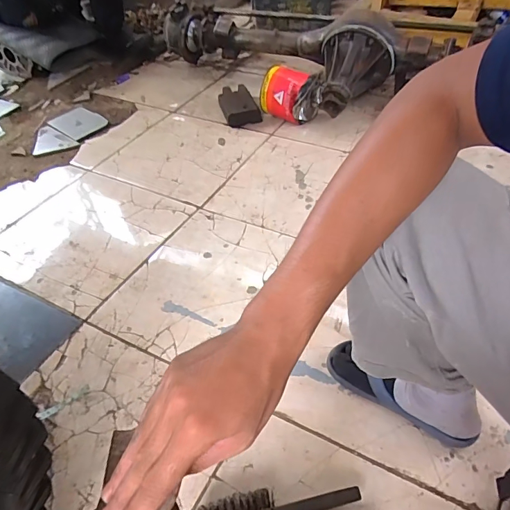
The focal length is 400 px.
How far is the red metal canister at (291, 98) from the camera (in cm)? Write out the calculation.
Edges: (260, 88), (320, 102)
Physical size ≈ 20.3 cm
Size in pixels = √((320 - 260)² + (102 - 88)²) = 62 px
Depth = focal length · physical size / size in pixels = 400 · 20.3 / 62 = 131.0 cm
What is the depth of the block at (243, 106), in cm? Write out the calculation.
Edges: (227, 86), (243, 127)
Physical size ≈ 15.5 cm
Size in pixels = √((243 - 227)² + (127 - 86)²) = 44 px
Depth = focal length · physical size / size in pixels = 400 · 15.5 / 44 = 140.9 cm
